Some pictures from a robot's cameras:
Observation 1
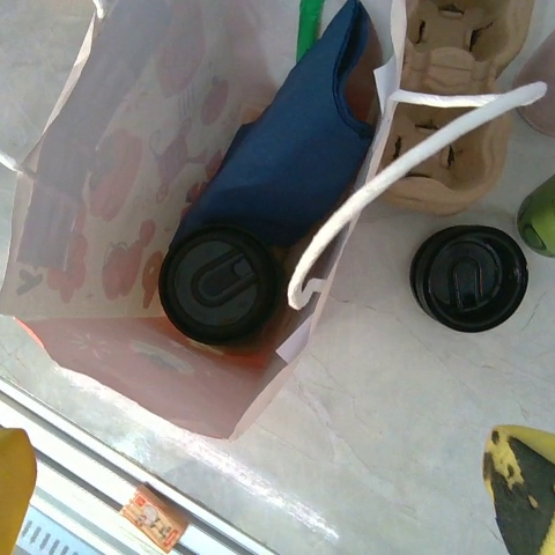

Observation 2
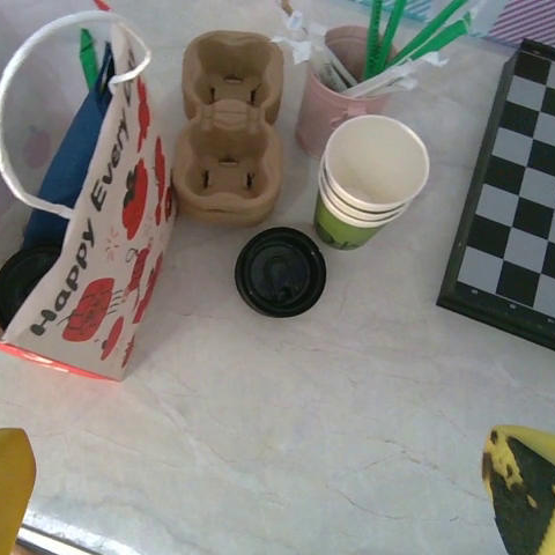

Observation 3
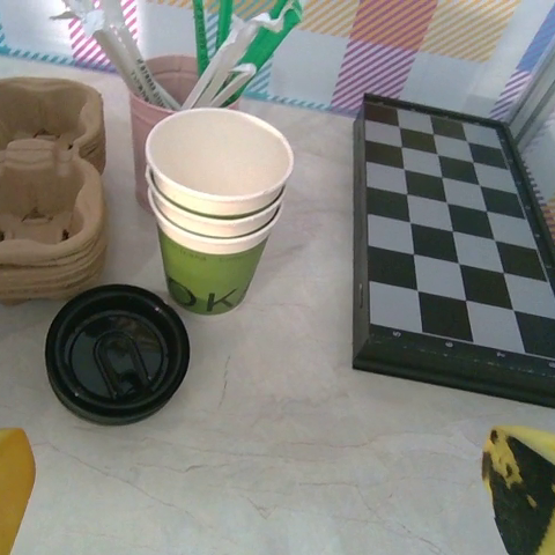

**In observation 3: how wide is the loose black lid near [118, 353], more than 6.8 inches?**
no

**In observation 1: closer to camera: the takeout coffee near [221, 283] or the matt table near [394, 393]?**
the takeout coffee

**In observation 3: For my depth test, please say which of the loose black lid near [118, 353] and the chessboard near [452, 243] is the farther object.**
the chessboard

